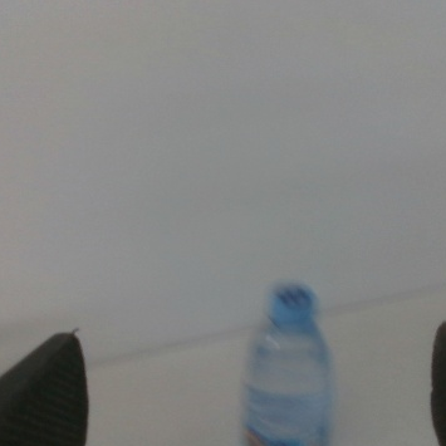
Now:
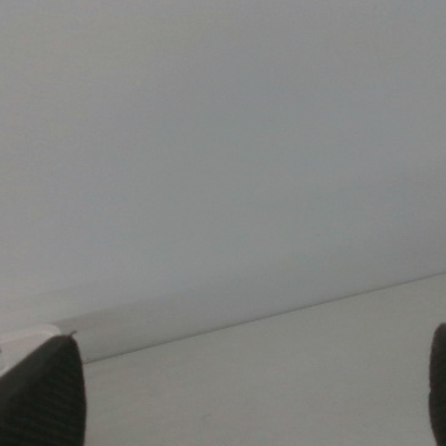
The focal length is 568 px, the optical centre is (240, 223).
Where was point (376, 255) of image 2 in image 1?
[357, 282]
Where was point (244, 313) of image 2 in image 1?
[202, 348]
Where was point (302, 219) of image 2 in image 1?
[272, 232]
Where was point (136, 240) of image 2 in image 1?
[68, 248]
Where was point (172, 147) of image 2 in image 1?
[116, 130]
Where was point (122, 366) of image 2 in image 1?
hidden
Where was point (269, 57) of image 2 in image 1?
[235, 24]
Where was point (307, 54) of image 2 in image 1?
[279, 25]
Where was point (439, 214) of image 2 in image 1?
[429, 235]
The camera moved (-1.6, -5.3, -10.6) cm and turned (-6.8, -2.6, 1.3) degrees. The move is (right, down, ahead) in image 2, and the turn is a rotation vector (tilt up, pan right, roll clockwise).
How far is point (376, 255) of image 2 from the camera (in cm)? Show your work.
Same point in image 1: (357, 282)
Lens distortion: small
Without the rotation = (357, 282) rotated by (6.8, 2.6, -1.3) degrees = (384, 212)
Shift in y = 212 − 255 = -43 px
Pixels from centre = 212 − 223 = -11 px
Depth = (focal length × move down − pixels from centre × move ahead) / shift = (568 × (-5.3) − (-11) × (-10.6)) / (-43) = (-3010.4 − 116.6) / (-43) = -3127 / (-43) = 72.7 cm
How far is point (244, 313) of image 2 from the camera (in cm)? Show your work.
Same point in image 1: (202, 348)
Lens distortion: small
Without the rotation = (202, 348) rotated by (6.8, 2.6, -1.3) degrees = (230, 279)
Shift in y = 279 − 313 = -34 px
Pixels from centre = 279 − 223 = 56 px
Depth = (focal length × move down − pixels from centre × move ahead) / shift = (568 × (-5.3) − 56 × (-10.6)) / (-34) = (-3010.4 − (-593.6)) / (-34) = -2416.8 / (-34) = 71.1 cm
